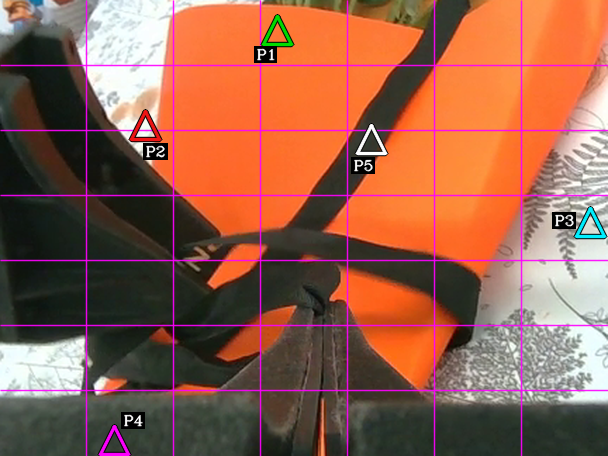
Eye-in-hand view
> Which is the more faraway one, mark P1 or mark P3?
mark P1
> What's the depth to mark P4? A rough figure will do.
33 millimetres
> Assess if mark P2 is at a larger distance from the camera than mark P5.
yes
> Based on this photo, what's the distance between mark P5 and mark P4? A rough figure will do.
285 millimetres
